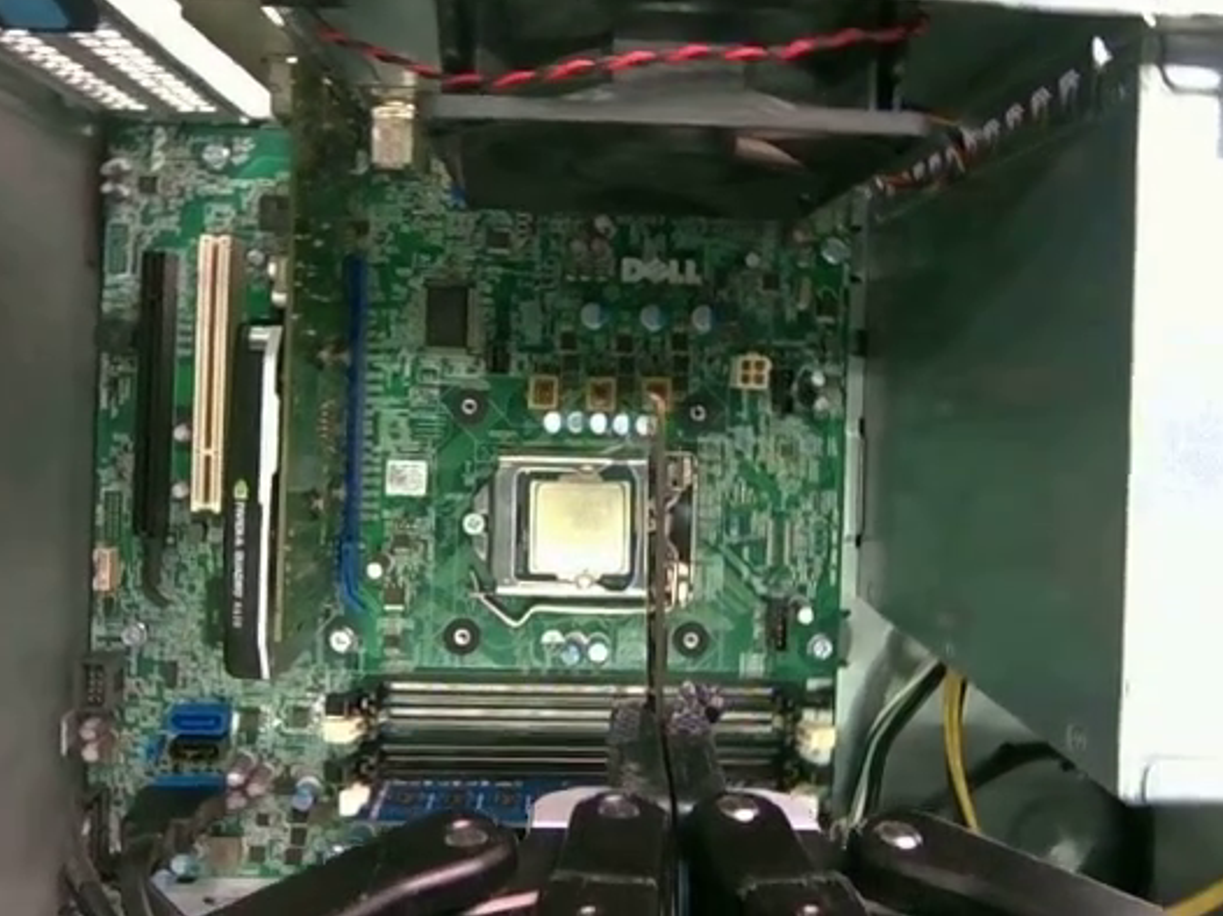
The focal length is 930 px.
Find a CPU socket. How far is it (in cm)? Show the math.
Position in the image: (566, 512)
Endpoints: (567, 456), (567, 598)
Span in pixels = 598 − 456 = 142 px
Actual span ≈ 4.6 cm
Depth = focal length × actual span / span in pixels = 930 × 4.6 / 142 = 30.1 cm
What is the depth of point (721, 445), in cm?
30.4
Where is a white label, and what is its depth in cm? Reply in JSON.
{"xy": [405, 480], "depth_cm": 30.0}
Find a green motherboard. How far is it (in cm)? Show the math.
Position in the image: (389, 398)
Endpoints: (98, 467), (845, 503)
Span in pixels = √((845 − 98)² + (503 − 467)²) = 748 px
Actual span ≈ 24.4 cm
Depth = focal length × actual span / span in pixels = 930 × 24.4 / 748 = 30.3 cm
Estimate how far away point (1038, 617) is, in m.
0.20
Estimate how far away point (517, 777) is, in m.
0.29
